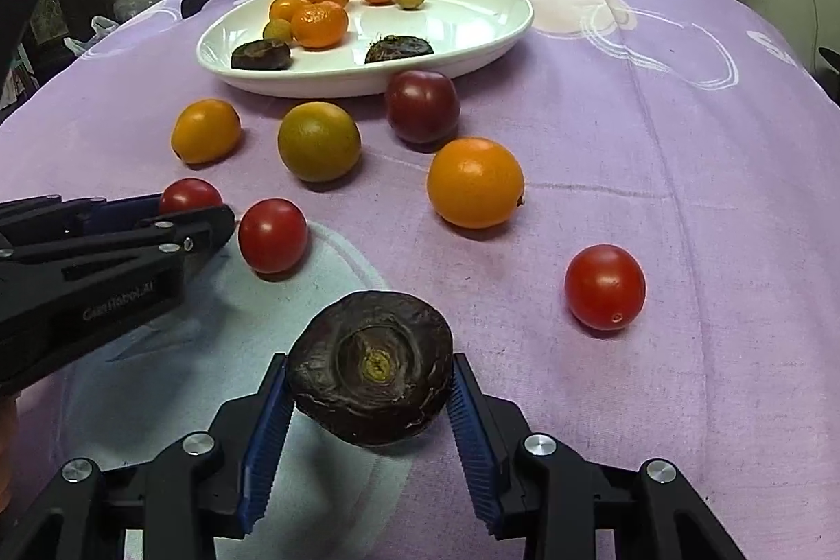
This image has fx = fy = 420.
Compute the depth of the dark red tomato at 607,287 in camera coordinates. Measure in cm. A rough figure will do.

12 centimetres

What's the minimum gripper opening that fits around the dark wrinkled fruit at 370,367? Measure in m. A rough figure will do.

0.04 metres

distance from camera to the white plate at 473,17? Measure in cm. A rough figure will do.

30 centimetres

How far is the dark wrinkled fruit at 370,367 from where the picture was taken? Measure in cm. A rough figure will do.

11 centimetres

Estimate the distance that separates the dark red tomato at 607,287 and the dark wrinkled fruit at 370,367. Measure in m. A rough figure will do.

0.08 metres

